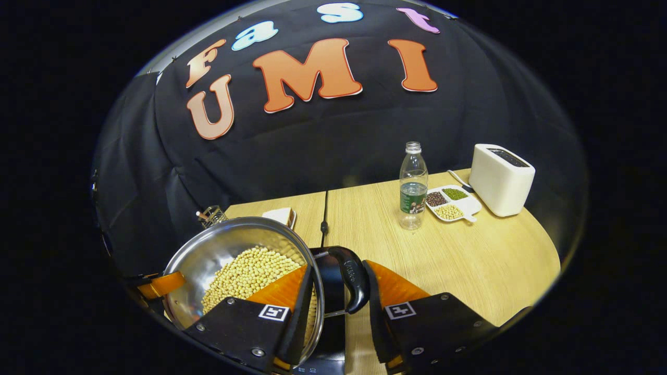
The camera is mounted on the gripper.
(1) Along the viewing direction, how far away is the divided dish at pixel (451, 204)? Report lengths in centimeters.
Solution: 36 cm.
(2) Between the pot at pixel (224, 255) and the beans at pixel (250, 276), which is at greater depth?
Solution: The pot.
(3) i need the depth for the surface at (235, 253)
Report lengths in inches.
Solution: 9 in.
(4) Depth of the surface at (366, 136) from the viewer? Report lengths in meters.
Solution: 0.55 m.
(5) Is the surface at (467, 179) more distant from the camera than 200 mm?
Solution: Yes.
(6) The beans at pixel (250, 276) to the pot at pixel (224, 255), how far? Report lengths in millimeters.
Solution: 74 mm.
